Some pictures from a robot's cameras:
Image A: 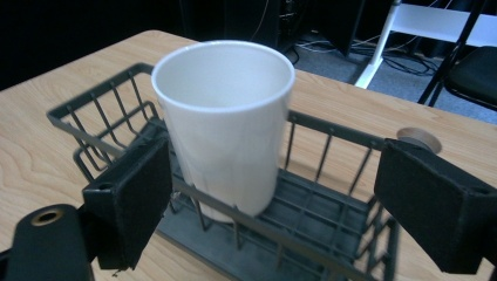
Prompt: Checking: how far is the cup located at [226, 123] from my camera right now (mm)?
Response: approx. 112 mm

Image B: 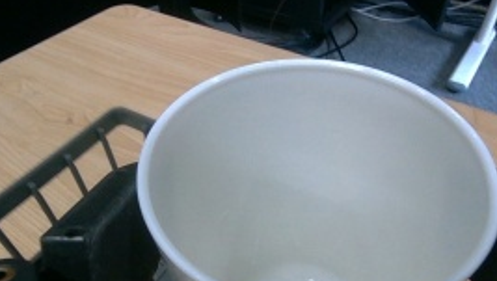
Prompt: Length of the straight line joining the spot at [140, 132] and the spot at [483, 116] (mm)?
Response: approx. 296 mm

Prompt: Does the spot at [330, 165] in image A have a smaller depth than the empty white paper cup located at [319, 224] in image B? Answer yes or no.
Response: no

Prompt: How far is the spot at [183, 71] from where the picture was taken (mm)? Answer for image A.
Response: approx. 153 mm

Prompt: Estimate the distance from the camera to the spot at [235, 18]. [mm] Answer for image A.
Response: approx. 1317 mm

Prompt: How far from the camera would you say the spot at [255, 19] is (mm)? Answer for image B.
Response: approx. 1483 mm

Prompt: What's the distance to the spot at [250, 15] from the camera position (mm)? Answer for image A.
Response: approx. 1319 mm

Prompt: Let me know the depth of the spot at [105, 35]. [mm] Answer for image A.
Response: approx. 1004 mm

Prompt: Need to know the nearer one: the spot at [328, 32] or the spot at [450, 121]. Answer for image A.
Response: the spot at [450, 121]

